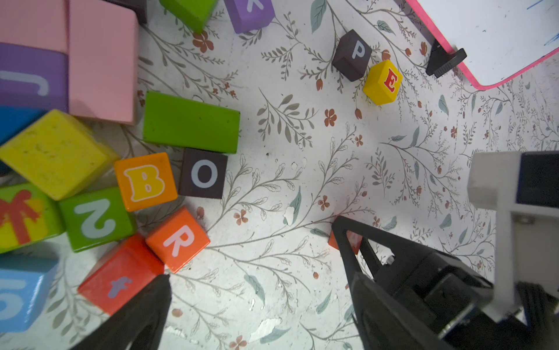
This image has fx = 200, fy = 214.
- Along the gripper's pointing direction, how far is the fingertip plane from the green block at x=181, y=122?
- 6.7 centimeters
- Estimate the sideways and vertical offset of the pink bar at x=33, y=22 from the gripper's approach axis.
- left: 11.8 centimeters / up: 10.8 centimeters
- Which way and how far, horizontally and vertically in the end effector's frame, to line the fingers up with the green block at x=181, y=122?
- left: 5.6 centimeters / up: 5.8 centimeters
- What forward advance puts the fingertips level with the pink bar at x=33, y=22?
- 5.9 centimeters
